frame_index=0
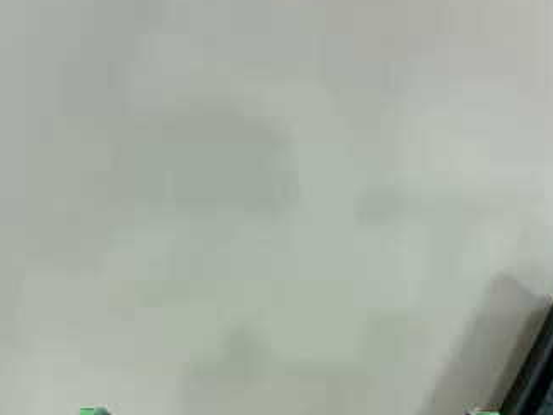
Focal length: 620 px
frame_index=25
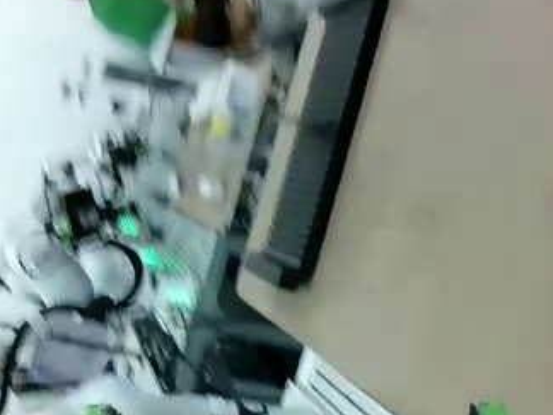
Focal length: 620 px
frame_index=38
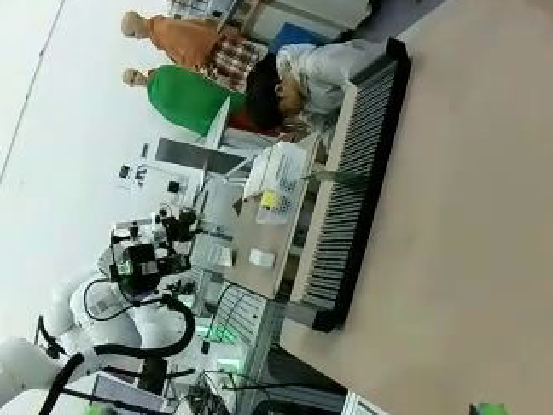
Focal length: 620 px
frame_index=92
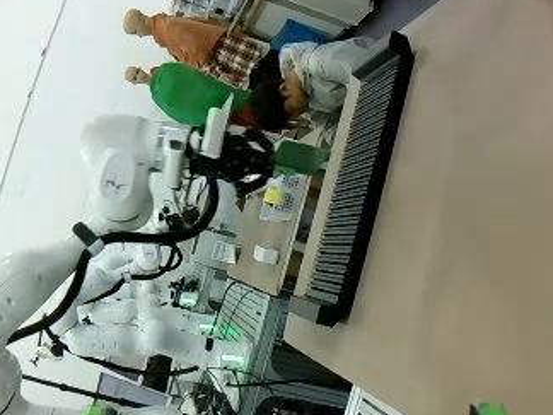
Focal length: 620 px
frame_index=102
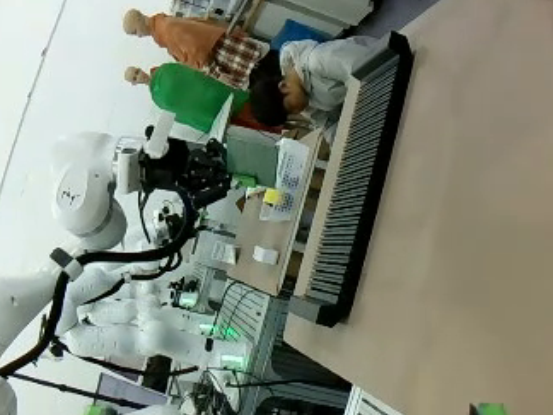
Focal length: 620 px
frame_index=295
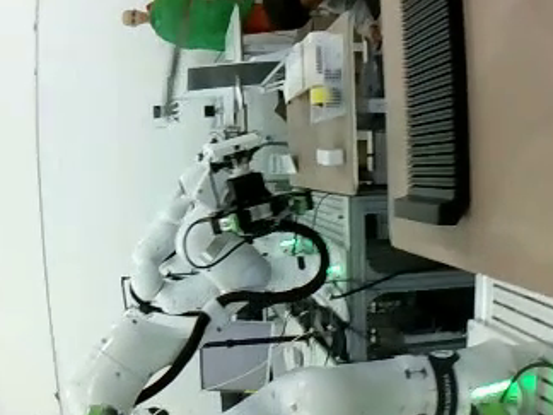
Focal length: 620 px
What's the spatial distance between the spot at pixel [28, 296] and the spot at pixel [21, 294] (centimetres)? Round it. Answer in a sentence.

The distance of the spot at pixel [28, 296] from the spot at pixel [21, 294] is about 7 cm.

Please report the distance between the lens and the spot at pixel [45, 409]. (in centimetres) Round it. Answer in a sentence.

From the viewpoint of this photo, the spot at pixel [45, 409] is 536 cm away.

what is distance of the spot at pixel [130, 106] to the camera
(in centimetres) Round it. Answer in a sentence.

The spot at pixel [130, 106] sits 541 cm from the camera.

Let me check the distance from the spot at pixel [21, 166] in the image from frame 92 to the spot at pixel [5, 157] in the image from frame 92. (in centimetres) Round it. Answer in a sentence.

Measured point to point, the spot at pixel [21, 166] in the image from frame 92 and the spot at pixel [5, 157] in the image from frame 92 are 17 cm apart.

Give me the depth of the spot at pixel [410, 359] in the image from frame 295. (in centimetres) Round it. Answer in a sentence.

From where the picture was taken, the spot at pixel [410, 359] in the image from frame 295 is about 96 cm away.

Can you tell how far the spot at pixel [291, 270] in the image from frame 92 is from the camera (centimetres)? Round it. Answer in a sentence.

The spot at pixel [291, 270] in the image from frame 92 has a depth from the camera of 205 cm.

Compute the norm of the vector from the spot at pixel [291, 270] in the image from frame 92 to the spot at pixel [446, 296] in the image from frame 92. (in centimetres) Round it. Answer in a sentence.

Measured point to point, the spot at pixel [291, 270] in the image from frame 92 and the spot at pixel [446, 296] in the image from frame 92 are 140 cm apart.

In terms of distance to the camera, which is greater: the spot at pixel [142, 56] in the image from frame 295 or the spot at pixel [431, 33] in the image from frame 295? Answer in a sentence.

Between the spot at pixel [142, 56] in the image from frame 295 and the spot at pixel [431, 33] in the image from frame 295, the one lying at greater depth is the spot at pixel [142, 56] in the image from frame 295.

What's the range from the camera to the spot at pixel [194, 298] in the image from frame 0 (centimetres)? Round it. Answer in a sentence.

The range from the camera to the spot at pixel [194, 298] in the image from frame 0 is 25 cm.

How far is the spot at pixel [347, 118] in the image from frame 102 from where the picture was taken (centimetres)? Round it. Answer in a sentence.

The spot at pixel [347, 118] in the image from frame 102 sits 121 cm from the camera.

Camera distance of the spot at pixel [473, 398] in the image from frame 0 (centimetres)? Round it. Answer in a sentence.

From the lens, the spot at pixel [473, 398] in the image from frame 0 is about 26 cm away.

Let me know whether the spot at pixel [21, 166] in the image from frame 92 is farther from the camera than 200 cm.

yep

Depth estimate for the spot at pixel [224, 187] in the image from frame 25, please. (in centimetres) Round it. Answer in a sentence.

The depth at the spot at pixel [224, 187] in the image from frame 25 is 209 cm.

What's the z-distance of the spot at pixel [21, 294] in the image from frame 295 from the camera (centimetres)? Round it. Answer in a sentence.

The depth of the spot at pixel [21, 294] in the image from frame 295 is 525 cm.

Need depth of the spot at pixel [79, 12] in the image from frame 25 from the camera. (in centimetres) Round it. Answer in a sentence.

The depth at the spot at pixel [79, 12] in the image from frame 25 is 520 cm.

